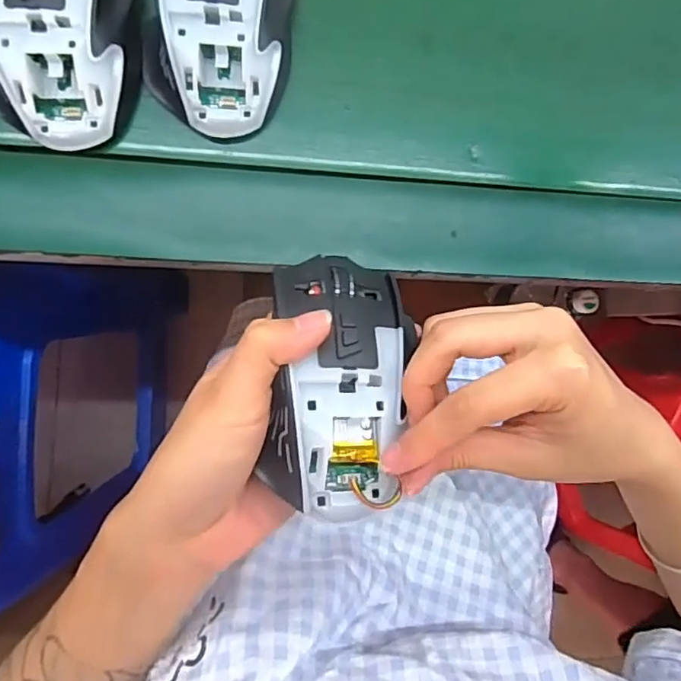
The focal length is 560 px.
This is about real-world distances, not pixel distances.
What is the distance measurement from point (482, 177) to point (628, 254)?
10.1 cm

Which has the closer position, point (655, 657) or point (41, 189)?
point (41, 189)

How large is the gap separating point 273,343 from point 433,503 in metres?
0.25

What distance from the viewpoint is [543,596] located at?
471mm

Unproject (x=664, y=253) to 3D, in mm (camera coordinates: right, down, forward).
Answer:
(201, -55, 322)

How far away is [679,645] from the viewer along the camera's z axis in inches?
13.26

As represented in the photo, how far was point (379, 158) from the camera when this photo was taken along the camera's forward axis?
313 mm

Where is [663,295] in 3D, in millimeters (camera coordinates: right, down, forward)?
(501, -74, 810)

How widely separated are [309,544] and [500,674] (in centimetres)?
12.2

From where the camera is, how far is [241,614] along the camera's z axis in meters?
0.28

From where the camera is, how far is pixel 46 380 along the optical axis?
1.04 meters

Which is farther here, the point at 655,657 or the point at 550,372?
the point at 655,657

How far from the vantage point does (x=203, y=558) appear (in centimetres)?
23.9

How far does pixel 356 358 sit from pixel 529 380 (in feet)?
0.23

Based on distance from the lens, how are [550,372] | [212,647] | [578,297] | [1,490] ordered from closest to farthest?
[550,372] → [212,647] → [1,490] → [578,297]

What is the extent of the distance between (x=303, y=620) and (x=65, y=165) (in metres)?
0.25

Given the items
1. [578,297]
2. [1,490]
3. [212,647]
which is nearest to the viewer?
[212,647]

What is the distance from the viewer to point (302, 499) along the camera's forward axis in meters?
0.23

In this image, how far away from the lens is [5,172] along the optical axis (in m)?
0.29

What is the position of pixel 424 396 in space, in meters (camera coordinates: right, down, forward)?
(0.035, 0.020, 0.223)

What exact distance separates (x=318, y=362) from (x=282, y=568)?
150 mm

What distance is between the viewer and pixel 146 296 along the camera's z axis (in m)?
0.68
